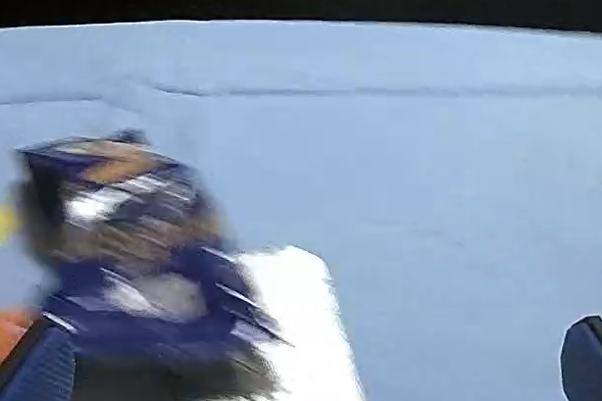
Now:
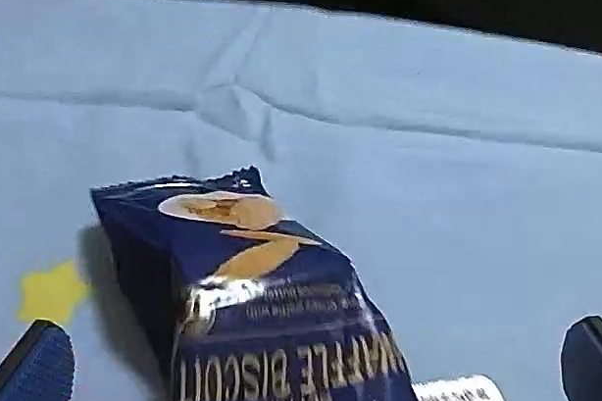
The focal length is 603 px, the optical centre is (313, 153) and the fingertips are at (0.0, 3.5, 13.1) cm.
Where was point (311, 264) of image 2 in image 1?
[164, 173]
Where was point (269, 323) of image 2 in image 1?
[131, 210]
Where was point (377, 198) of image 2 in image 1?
[233, 145]
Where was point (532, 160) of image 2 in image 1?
[368, 107]
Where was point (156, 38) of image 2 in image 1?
[67, 53]
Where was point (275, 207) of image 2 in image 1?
[148, 147]
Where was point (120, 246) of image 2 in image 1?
[40, 187]
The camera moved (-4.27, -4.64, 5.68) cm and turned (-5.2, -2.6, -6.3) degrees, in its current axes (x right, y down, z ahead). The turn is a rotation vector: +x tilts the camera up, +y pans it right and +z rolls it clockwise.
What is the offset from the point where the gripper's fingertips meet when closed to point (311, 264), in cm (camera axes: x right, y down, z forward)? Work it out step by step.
Same point in image 1: (164, 173)
Lens distortion: small
With the camera's turn undone = (164, 173) rotated by (5.2, 2.6, 6.3) degrees = (194, 104)
Parallax in y = 104 - 264 = -160 px
Pixels from centre = 104 - 153 = -49 px
Depth = (focal length * move down - pixels from centre * move ahead) / parallax = (603 * (-4.64) - (-49) * 5.68) / (-160) = (-2797.92 - (-278.32)) / (-160) = -2519.6 / (-160) = 15.7 cm
Right of the camera = (x - centre x) * depth / focal length = (311 - 313) * 15.7 / 603 = -0.1 cm
Down from the camera = (y - centre y) * depth / focal length = (264 - 153) * 15.7 / 603 = 2.9 cm
Offset = (right, down, depth) - fingertips = (-0.1, 2.9, 15.7) - (0.0, 3.5, 13.1) = (-0.1, -0.6, 2.6) cm
Between the fingers? no
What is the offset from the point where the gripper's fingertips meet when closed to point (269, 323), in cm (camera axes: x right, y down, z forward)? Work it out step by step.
Same point in image 1: (131, 210)
Lens distortion: small
With the camera's turn undone = (131, 210) rotated by (5.2, 2.6, 6.3) degrees = (159, 136)
Parallax in y = 136 - 323 = -187 px
Pixels from centre = 136 - 153 = -17 px
Depth = (focal length * move down - pixels from centre * move ahead) / parallax = (603 * (-4.64) - (-17) * 5.68) / (-187) = (-2797.92 - (-96.56)) / (-187) = -2701.36 / (-187) = 14.4 cm
Right of the camera = (x - centre x) * depth / focal length = (269 - 313) * 14.4 / 603 = -1.1 cm
Down from the camera = (y - centre y) * depth / focal length = (323 - 153) * 14.4 / 603 = 4.1 cm
Offset = (right, down, depth) - fingertips = (-1.1, 4.1, 14.4) - (0.0, 3.5, 13.1) = (-1.1, 0.6, 1.3) cm
Between the fingers? maybe
